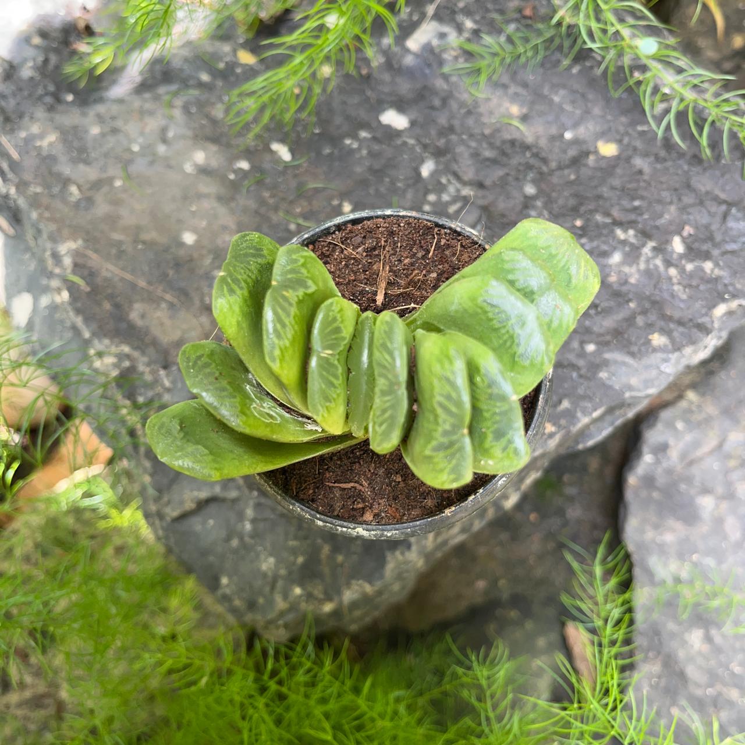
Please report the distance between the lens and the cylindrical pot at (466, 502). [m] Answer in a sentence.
The z-distance from the camera to the cylindrical pot at (466, 502) is 0.205 m.

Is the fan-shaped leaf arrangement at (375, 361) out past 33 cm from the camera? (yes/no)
no

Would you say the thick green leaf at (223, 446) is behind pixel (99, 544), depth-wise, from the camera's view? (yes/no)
no

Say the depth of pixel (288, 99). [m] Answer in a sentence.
From the viewpoint of this photo, pixel (288, 99) is 0.268 m away.

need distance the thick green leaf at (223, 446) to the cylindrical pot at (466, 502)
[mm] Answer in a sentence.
The thick green leaf at (223, 446) and the cylindrical pot at (466, 502) sit about 64 mm from each other.

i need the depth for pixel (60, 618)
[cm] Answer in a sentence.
Along the camera's viewing axis, pixel (60, 618) is 27.0 cm out.

